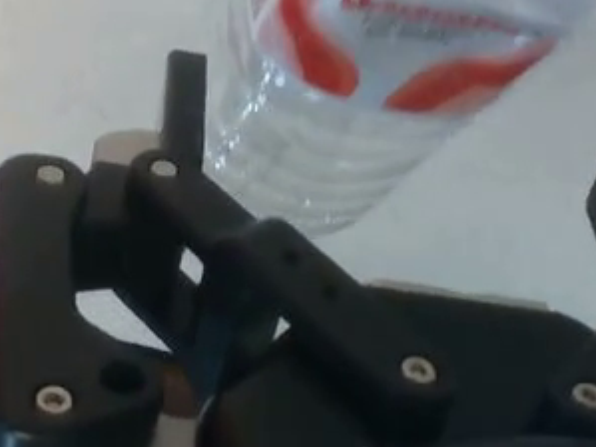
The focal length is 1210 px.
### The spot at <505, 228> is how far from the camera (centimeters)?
51.0cm

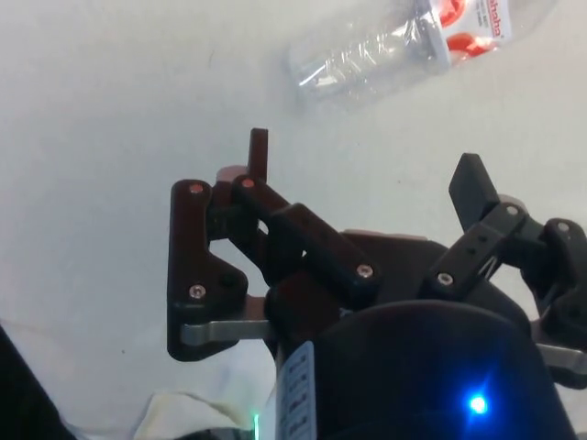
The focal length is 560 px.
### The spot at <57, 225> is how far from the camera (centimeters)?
55.3cm

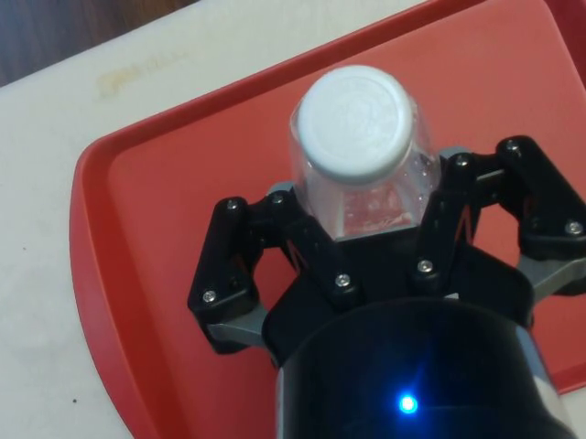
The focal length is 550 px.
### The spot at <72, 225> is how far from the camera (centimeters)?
37.8cm

